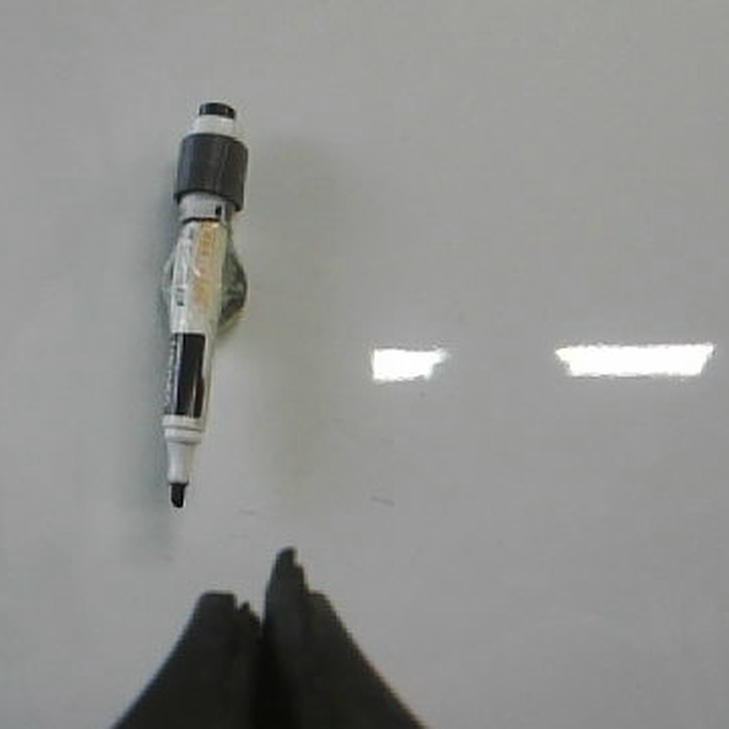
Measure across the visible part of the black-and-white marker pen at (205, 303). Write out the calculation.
Physical size ≈ 11.3 cm
Opposite edges: (202, 434), (211, 104)
Size in pixels = √((211 − 202)² + (434 − 104)²) = 330 px
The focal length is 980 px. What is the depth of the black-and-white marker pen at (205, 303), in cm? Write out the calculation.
Distance = focal length × physical size / size in pixels = 980 × 11.3 / 330 = 33.6 cm
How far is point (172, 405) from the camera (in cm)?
33.0
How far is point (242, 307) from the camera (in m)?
0.357
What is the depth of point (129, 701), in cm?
35.3
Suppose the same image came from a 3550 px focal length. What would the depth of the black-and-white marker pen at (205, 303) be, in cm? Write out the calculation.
Distance = focal length × physical size / size in pixels = 3550 × 11.3 / 330 = 121.6 cm
